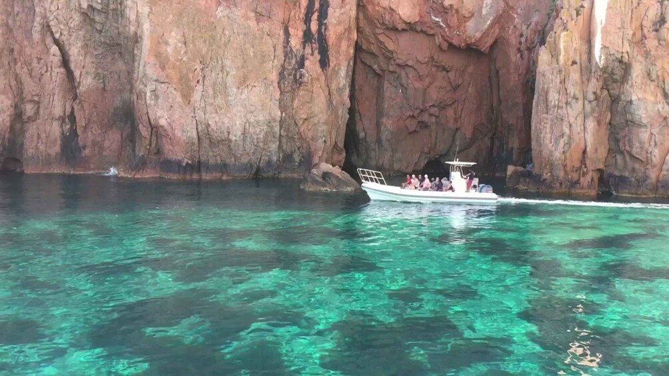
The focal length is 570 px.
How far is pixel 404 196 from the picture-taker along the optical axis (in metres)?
28.7

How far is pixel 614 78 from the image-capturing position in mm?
31219

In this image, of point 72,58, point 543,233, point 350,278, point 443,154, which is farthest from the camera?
point 443,154

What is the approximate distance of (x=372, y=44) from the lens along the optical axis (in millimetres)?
43219

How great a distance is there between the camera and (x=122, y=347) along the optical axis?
9469mm

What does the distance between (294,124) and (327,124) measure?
235cm

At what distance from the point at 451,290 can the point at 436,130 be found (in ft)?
118

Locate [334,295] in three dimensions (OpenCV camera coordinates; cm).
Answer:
(1, 237, 1258)

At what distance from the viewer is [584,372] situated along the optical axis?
8.84 m

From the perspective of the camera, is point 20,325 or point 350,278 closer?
point 20,325

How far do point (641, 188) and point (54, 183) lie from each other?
3287 cm

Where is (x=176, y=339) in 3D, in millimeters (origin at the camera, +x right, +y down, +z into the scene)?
(-2719, 2610, 9797)

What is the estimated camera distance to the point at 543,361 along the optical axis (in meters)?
9.28

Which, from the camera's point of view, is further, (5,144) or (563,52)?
(5,144)

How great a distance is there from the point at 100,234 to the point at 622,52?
27.6m

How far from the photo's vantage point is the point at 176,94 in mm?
35781

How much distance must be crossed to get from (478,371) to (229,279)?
667cm

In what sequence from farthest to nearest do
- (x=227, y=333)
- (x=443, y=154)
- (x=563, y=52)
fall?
(x=443, y=154), (x=563, y=52), (x=227, y=333)

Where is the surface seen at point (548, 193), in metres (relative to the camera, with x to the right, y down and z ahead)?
(12.19, 0.30, 32.56)

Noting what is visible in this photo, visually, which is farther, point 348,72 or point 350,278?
point 348,72

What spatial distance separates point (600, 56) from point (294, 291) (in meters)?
25.6

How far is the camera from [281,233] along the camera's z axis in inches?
766

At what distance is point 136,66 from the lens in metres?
36.3
